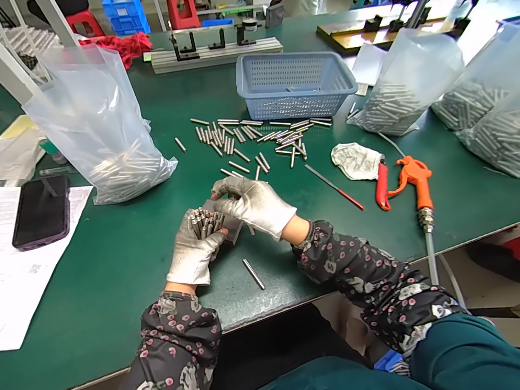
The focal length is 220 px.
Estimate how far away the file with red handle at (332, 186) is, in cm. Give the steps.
Endpoints: (305, 164), (364, 209)
Actual span ≈ 16.2 cm
Span in the image = √((364 - 305)² + (209 - 164)²) = 74 px
Depth = focal length · actual span / span in the image = 220 · 16.2 / 74 = 48.2 cm
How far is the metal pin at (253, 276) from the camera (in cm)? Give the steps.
Endpoints: (242, 258), (264, 289)
Actual span ≈ 6.3 cm
Span in the image = √((264 - 242)² + (289 - 258)²) = 38 px
Depth = focal length · actual span / span in the image = 220 · 6.3 / 38 = 36.5 cm
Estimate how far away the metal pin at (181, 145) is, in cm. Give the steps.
Endpoints: (175, 137), (186, 152)
Actual span ≈ 4.8 cm
Span in the image = √((186 - 175)² + (152 - 137)²) = 19 px
Depth = focal length · actual span / span in the image = 220 · 4.8 / 19 = 55.6 cm
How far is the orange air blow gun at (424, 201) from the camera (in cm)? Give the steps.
Endpoints: (421, 161), (424, 232)
Actual span ≈ 14.5 cm
Span in the image = √((424 - 421)² + (232 - 161)²) = 71 px
Depth = focal length · actual span / span in the image = 220 · 14.5 / 71 = 44.9 cm
